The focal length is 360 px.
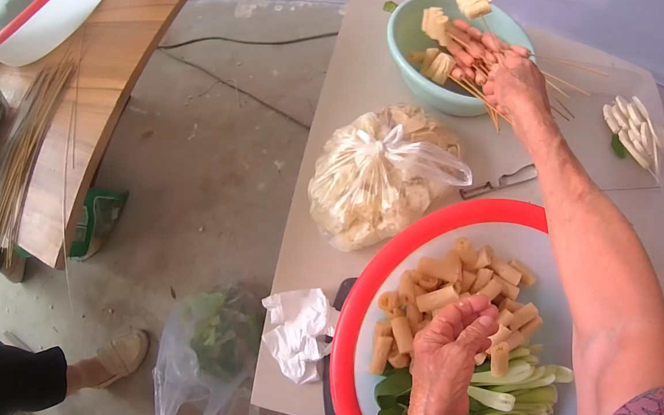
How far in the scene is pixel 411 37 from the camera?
54.7 cm

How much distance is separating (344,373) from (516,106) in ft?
1.042

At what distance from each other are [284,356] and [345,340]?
0.142 m

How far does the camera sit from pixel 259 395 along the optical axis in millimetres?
445

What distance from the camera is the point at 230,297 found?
2.316 feet

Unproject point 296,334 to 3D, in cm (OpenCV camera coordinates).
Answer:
(-4.9, 16.6, 44.2)

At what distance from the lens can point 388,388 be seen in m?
0.402

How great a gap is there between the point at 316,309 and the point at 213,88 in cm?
75.0

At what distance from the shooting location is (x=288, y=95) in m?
0.915

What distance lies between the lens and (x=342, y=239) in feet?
1.542

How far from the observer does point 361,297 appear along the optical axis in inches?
14.11

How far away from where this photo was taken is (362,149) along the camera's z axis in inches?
17.77

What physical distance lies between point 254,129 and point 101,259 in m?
0.564

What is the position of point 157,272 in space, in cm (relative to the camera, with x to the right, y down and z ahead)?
(-43.3, 16.6, 79.5)

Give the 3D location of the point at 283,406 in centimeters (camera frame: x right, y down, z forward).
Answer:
(-7.2, 28.1, 44.1)

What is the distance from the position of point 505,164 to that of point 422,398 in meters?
0.394

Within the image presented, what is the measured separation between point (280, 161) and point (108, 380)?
27.84 inches

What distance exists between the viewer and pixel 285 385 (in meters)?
0.443
